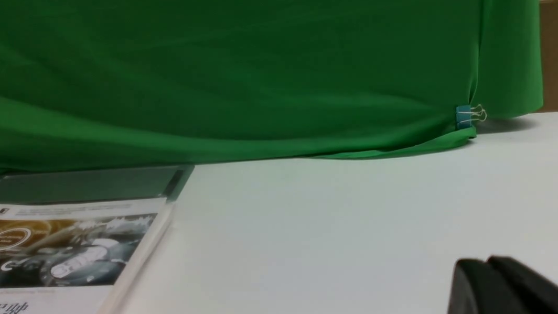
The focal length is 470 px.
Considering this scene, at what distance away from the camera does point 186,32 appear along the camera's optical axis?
0.615 meters

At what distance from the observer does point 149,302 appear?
16.00 inches

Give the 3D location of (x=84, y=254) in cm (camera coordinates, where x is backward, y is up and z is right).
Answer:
(-43.8, -8.8, -17.3)

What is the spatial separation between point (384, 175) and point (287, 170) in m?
0.126

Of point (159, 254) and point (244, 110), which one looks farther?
point (244, 110)

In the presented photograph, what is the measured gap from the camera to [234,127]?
2.164 ft

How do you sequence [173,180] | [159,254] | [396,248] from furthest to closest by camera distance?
[173,180]
[159,254]
[396,248]

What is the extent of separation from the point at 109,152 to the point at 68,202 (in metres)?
0.100

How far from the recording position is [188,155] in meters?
0.671

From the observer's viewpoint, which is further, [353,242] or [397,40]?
[397,40]

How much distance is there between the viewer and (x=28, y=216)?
0.510m

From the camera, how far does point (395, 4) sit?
0.565 m

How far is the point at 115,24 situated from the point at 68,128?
165mm

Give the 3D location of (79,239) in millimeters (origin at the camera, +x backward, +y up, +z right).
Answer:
(-460, -78, -186)

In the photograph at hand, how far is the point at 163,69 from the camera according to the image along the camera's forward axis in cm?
64.1

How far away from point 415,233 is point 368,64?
247 millimetres

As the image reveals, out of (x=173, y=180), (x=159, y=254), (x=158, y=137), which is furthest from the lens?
(x=158, y=137)

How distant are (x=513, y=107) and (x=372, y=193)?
0.241 metres

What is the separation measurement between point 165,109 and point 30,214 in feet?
0.722

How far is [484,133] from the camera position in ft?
2.093

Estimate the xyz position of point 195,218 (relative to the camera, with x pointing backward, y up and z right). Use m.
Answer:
(-0.527, -0.067, -0.091)

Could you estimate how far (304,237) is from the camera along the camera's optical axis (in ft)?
1.520

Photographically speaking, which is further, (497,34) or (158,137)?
(158,137)
